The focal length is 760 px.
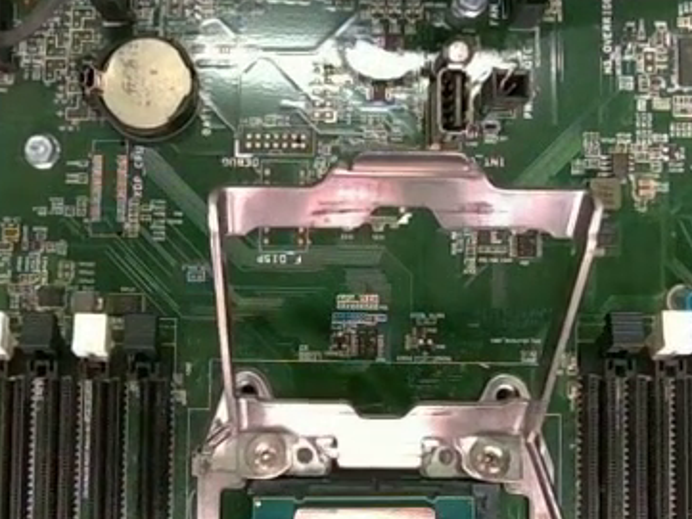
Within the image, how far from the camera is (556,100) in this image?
17.1cm

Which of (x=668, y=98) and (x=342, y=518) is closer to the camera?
(x=342, y=518)

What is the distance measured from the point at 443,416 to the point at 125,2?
11.2 cm

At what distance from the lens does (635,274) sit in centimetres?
16.8

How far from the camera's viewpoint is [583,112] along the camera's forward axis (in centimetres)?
17.1

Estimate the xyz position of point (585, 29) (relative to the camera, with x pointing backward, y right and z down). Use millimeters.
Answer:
(-172, 53, -51)

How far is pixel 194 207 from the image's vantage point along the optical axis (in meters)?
0.166

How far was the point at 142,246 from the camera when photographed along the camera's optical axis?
164 millimetres

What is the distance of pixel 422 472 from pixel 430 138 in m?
0.072

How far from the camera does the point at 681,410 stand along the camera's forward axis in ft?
0.529

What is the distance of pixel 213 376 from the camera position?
0.533ft

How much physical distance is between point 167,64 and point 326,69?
0.114 feet

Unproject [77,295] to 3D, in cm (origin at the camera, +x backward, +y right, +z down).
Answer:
(-16.2, -5.8, 0.8)

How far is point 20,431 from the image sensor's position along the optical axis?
0.511ft

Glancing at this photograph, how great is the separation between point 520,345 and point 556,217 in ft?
0.095
